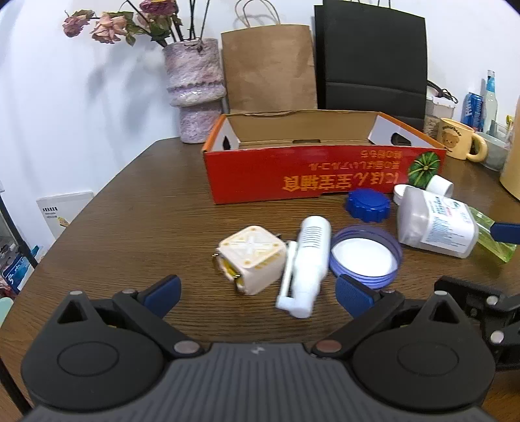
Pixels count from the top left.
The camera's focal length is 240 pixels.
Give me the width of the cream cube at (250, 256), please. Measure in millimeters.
Maybe 53 mm.

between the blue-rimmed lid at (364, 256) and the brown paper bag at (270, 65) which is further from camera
That's the brown paper bag.

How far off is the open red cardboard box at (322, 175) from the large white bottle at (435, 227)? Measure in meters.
Estimated: 0.146 m.

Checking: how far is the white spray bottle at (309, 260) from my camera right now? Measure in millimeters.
Roughly 182 mm from the viewpoint.

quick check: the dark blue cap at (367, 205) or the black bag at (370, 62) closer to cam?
The dark blue cap is closer.

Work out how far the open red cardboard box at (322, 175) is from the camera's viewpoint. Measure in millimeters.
It's roughly 281 mm from the lens.

